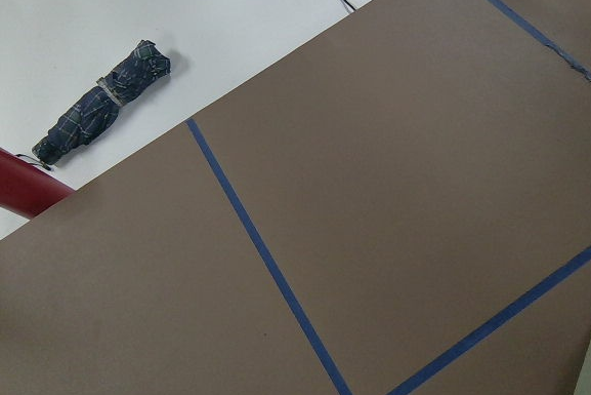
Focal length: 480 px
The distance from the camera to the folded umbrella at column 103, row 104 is 74.2 centimeters.
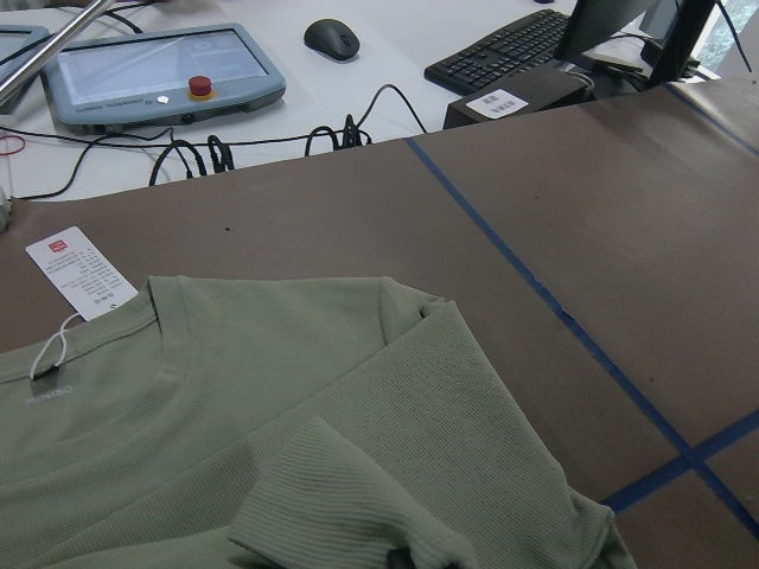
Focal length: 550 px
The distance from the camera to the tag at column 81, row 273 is 41.1 centimeters.
